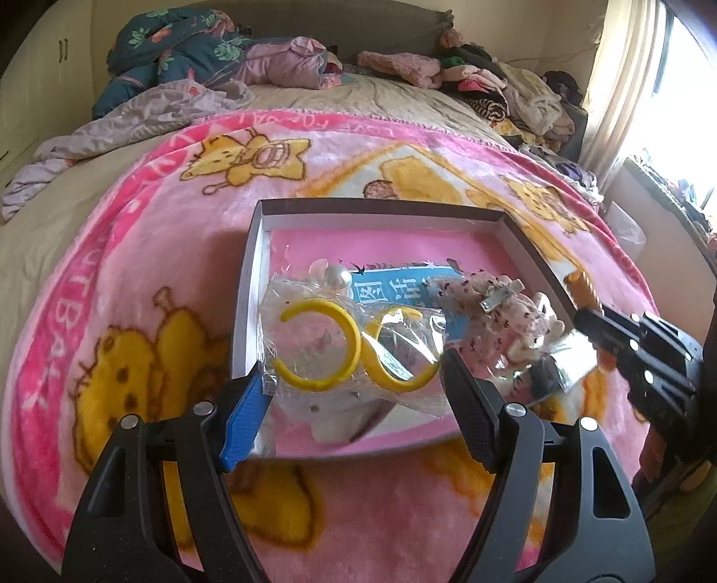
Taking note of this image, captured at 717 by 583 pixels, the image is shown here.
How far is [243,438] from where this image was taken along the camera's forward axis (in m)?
0.070

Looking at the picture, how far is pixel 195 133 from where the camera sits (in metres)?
0.389

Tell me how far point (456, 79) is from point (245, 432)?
1769mm

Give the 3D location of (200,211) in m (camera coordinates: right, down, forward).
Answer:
(-0.185, -0.089, 0.281)

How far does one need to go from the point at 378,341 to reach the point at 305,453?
9.7 cm

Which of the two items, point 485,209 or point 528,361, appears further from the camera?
point 485,209

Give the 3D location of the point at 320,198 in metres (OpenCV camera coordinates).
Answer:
(-0.037, -0.088, 0.267)

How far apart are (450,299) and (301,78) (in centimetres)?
104.5

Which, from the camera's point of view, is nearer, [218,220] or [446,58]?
[218,220]

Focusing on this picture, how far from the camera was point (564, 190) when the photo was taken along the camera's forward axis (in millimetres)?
519

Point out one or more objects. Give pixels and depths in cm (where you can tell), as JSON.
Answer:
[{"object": "shallow white-walled box", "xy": [381, 215], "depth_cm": 29.1}, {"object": "blue card", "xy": [395, 287], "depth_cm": 24.6}, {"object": "spotted fabric bow clip", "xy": [489, 310], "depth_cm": 19.9}, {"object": "bright window", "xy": [672, 90]}]

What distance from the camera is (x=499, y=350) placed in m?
0.195

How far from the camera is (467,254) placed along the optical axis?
30.0 centimetres

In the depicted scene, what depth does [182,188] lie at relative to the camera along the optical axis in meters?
0.310

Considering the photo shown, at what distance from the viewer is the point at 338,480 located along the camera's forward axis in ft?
0.468

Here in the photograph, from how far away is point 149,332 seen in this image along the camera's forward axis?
17.8 cm

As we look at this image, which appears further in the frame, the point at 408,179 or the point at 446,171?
the point at 446,171

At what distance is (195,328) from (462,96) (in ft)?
5.529
